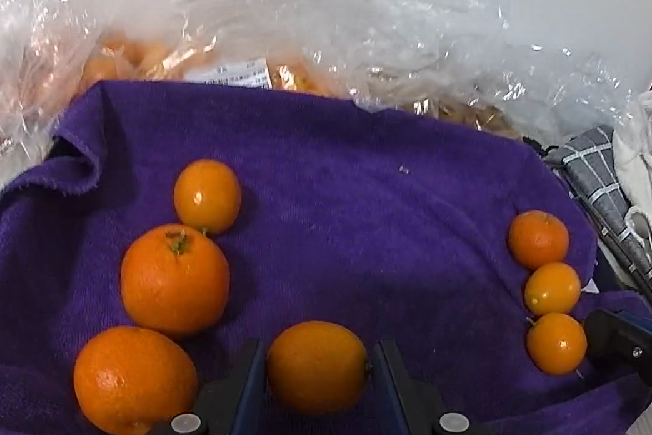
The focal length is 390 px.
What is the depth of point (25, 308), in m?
0.111
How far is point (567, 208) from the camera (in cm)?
23.8
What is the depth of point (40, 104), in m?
0.167
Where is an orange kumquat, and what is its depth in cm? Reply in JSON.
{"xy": [317, 367], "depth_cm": 11.7}
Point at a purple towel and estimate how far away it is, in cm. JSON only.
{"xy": [356, 207], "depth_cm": 21.8}
